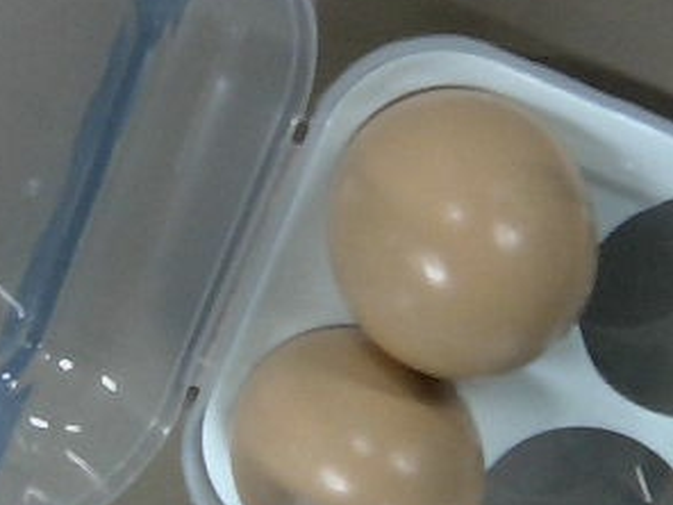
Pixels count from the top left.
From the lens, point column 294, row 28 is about 205mm away.
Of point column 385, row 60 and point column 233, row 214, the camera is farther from point column 233, row 214.
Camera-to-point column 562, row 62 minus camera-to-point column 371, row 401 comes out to 45mm.
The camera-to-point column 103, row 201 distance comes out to 215mm.
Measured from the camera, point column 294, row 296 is 180mm away.
